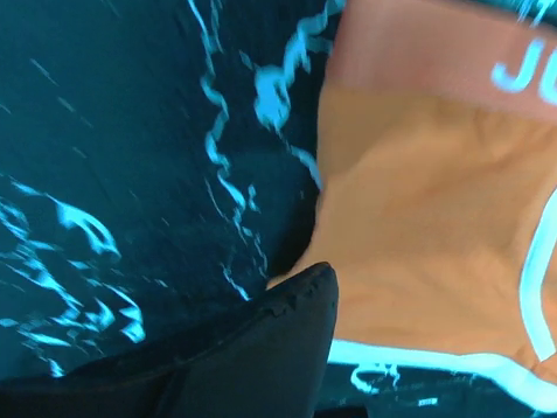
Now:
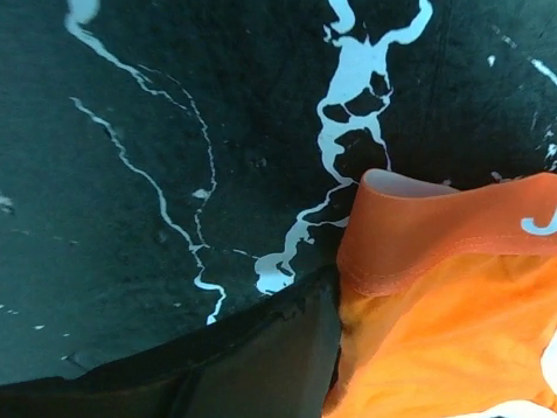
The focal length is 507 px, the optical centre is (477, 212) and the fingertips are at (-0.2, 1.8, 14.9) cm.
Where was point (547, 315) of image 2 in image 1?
[520, 207]
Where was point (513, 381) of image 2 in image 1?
[491, 316]
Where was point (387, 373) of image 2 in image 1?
[362, 262]
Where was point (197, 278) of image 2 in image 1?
[206, 84]
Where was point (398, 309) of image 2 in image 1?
[375, 164]
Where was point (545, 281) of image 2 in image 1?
[517, 154]
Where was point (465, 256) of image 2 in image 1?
[441, 102]
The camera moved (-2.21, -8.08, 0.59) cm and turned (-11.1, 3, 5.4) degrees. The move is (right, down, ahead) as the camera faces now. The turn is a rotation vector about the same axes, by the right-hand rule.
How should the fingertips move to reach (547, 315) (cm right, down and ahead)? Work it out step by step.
Match in image 1: (520, 207)
Lens distortion: small
Without the rotation = (520, 207) rotated by (11.1, -3, -5.4) degrees = (489, 105)
Parallax in y = 105 − 315 = -210 px
Pixels from centre = 105 − 212 = -107 px
Depth = (focal length × move down − pixels from centre × move ahead) / parallax = (507 × (-8.08) − (-107) × 0.59) / (-210) = (-4096.56 − (-63.13)) / (-210) = -4033.43 / (-210) = 19.2 cm
Right of the camera = (x − centre x) × depth / focal length = (547 − 477) × 19.2 / 507 = 2.7 cm
Down from the camera = (y − centre y) × depth / focal length = (315 − 212) × 19.2 / 507 = 3.9 cm
Offset = (right, down, depth) − fingertips = (2.7, 3.9, 19.2) − (-0.2, 1.8, 14.9) = (2.9, 2.1, 4.3) cm
Between the fingers? no
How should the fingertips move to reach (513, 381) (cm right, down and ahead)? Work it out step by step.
Match in image 1: (491, 316)
Lens distortion: small
Without the rotation = (491, 316) rotated by (11.1, -3, -5.4) degrees = (469, 216)
Parallax in y = 216 − 381 = -165 px
Pixels from centre = 216 − 212 = 4 px
Depth = (focal length × move down − pixels from centre × move ahead) / parallax = (507 × (-8.08) − 4 × 0.59) / (-165) = (-4096.56 − 2.36) / (-165) = -4098.92 / (-165) = 24.8 cm
Right of the camera = (x − centre x) × depth / focal length = (513 − 477) × 24.8 / 507 = 1.8 cm
Down from the camera = (y − centre y) × depth / focal length = (381 − 212) × 24.8 / 507 = 8.3 cm
Offset = (right, down, depth) − fingertips = (1.8, 8.3, 24.8) − (-0.2, 1.8, 14.9) = (2.0, 6.5, 9.9) cm
Between the fingers? no
